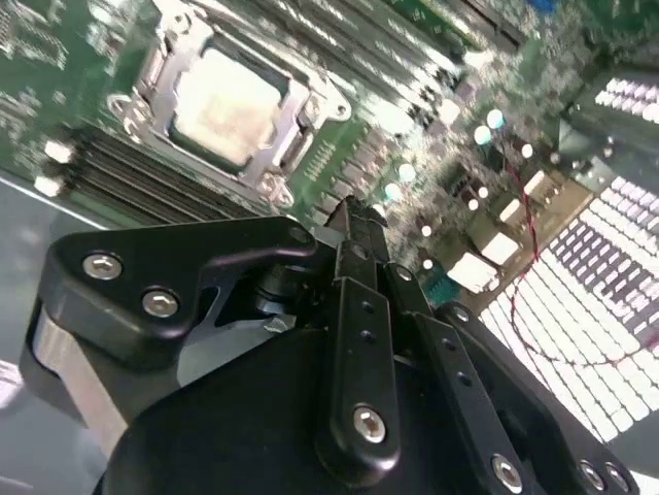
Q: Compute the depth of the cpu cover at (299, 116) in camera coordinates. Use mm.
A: 199 millimeters.
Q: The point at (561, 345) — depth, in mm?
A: 167 millimeters.
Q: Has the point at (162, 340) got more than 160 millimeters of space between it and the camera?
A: No.
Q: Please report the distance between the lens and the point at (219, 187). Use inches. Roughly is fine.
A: 9 inches.
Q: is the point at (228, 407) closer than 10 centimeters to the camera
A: Yes.
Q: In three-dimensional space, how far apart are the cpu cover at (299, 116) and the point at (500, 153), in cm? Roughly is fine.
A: 10 centimeters.
